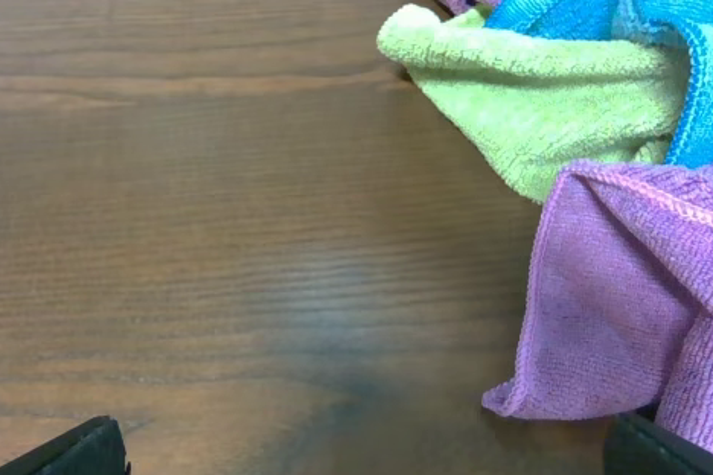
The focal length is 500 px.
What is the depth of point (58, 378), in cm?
19.8
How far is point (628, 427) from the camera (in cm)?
8.7
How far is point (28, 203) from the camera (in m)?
0.243
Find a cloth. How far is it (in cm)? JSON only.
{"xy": [552, 101], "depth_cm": 22.0}
